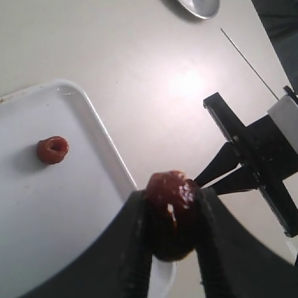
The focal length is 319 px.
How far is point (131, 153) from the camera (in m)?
0.39
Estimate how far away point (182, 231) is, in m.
0.10
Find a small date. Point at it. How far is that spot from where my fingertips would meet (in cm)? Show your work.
Where the fingertips would meet: at (171, 212), depth ≈ 12.0 cm
Small date: at (53, 149), depth ≈ 30.1 cm
Forward = object depth - fingertip depth = 30.1 - 12.0 = 18.1 cm
Right of the fingertips ≈ -10.8 cm
Down from the fingertips ≈ -1.1 cm
Distance = sqrt(forward^2 + right^2 + down^2) = sqrt(18.1^2 + (-10.8)^2 + (-1.1)^2) = 21.1 cm
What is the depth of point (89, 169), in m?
0.34
